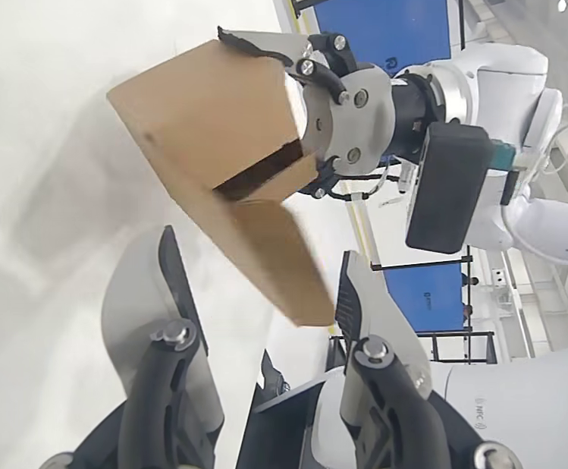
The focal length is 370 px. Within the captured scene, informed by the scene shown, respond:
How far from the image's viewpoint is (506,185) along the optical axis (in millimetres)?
192

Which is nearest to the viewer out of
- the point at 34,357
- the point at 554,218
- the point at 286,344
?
the point at 34,357

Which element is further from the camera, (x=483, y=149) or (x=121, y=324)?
(x=483, y=149)

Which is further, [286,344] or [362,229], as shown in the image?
[362,229]

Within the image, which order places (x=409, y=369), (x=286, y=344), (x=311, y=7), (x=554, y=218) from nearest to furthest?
(x=409, y=369) → (x=554, y=218) → (x=286, y=344) → (x=311, y=7)

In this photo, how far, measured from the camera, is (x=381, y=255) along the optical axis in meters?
4.36

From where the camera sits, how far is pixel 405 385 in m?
0.08

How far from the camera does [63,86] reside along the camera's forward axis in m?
0.21

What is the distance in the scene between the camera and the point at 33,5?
7.85 inches

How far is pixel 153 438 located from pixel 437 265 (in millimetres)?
4402

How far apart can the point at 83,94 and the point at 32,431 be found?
192mm

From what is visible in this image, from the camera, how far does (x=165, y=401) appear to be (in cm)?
7.1

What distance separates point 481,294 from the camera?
543.9 cm

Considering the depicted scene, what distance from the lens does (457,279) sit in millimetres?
4074

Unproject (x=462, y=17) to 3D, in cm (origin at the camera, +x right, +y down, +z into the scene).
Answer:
(121.9, -148.7, 250.6)

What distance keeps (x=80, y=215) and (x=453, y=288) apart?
450.8 centimetres

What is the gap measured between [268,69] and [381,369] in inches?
6.61

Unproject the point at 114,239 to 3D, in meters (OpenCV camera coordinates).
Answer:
(-0.110, 0.003, 0.237)

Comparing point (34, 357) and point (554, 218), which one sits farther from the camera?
point (554, 218)

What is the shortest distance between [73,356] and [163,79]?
0.527 ft

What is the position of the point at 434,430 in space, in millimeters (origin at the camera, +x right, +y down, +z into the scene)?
(29, 37, 66)

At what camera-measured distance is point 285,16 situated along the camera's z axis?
2.63 metres

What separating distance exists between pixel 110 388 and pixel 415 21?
120.28 inches
